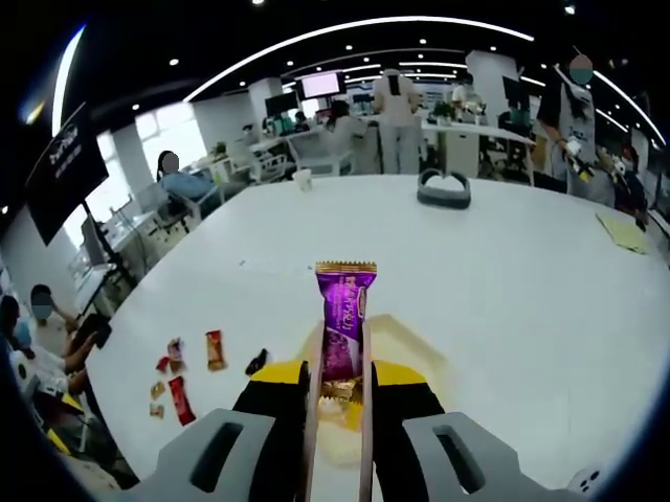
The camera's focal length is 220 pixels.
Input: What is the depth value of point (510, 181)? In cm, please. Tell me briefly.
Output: The range from the camera to point (510, 181) is 234.9 centimeters.
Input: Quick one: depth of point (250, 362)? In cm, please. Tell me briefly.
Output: Point (250, 362) is at a depth of 30.8 centimeters.
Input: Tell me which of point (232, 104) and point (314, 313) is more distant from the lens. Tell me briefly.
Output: Of point (232, 104) and point (314, 313), the camera is farther from point (232, 104).
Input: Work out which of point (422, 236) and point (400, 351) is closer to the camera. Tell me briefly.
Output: In the comparison between point (422, 236) and point (400, 351), the closer to the camera is point (400, 351).
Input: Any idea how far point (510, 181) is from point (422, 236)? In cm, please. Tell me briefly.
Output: A straight line from point (510, 181) to point (422, 236) would be 313.0 centimeters long.
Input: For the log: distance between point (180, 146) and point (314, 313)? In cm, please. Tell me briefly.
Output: The actual distance between point (180, 146) and point (314, 313) is close to 545.0 centimeters.
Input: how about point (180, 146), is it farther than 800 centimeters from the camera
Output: No.
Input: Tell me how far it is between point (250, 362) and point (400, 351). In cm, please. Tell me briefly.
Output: The segment joining point (250, 362) and point (400, 351) has a length of 23.2 centimeters.
